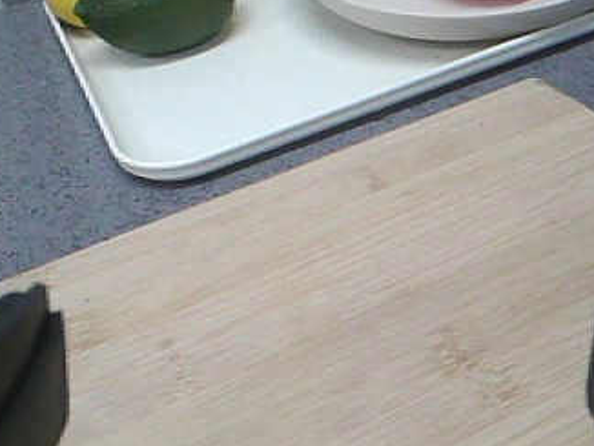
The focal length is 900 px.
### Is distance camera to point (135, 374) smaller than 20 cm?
nope

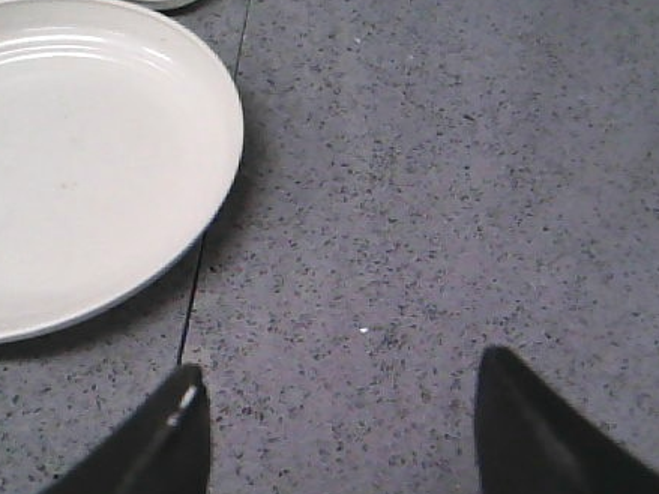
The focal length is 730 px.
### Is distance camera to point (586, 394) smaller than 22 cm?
nope

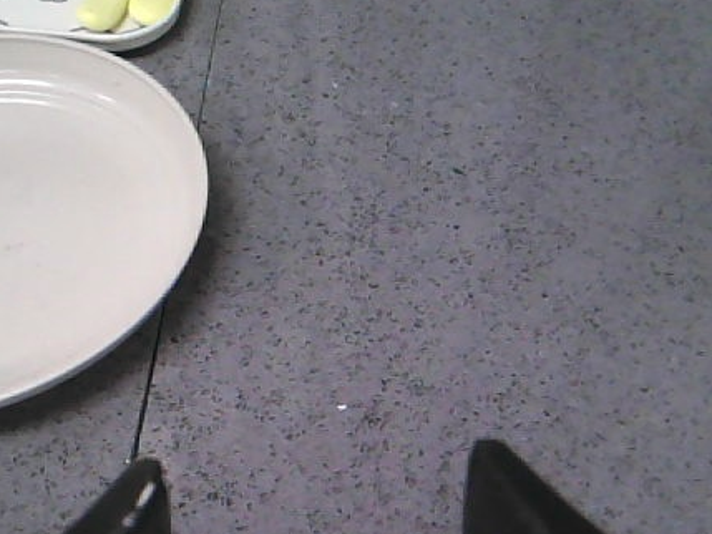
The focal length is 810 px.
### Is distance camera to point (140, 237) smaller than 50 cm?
yep

